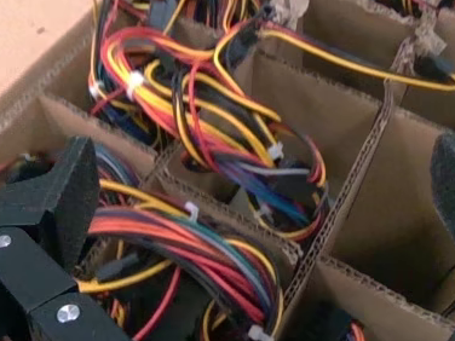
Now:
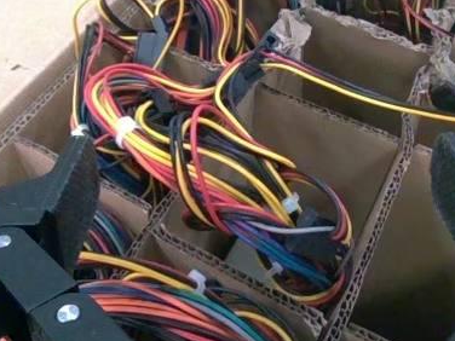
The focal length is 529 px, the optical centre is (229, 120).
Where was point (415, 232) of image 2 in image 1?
[396, 188]
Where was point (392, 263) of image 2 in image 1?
[376, 217]
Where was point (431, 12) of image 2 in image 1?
out of view
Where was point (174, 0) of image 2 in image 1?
out of view
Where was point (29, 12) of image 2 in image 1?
out of view
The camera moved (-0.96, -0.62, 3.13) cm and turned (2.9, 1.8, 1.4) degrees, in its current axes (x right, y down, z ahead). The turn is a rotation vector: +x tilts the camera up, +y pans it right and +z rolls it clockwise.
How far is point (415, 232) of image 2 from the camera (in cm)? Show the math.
In image 1: (396, 188)
Lens distortion: small
Without the rotation = (396, 188) rotated by (-2.9, -1.8, -1.4) degrees = (381, 211)
Shift in x = 381 − 415 = -34 px
Pixels from centre = 381 − 229 = 152 px
Depth = (focal length × move right − pixels from centre × move ahead) / shift = (529 × (-0.96) − 152 × 3.13) / (-34) = (-507.84 − 475.76) / (-34) = -983.6 / (-34) = 28.9 cm
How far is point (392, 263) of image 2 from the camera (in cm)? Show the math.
In image 1: (376, 217)
Lens distortion: small
Without the rotation = (376, 217) rotated by (-2.9, -1.8, -1.4) degrees = (362, 241)
Shift in x = 362 − 392 = -30 px
Pixels from centre = 362 − 229 = 133 px
Depth = (focal length × move right − pixels from centre × move ahead) / shift = (529 × (-0.96) − 133 × 3.13) / (-30) = (-507.84 − 416.29) / (-30) = -924.13 / (-30) = 30.8 cm
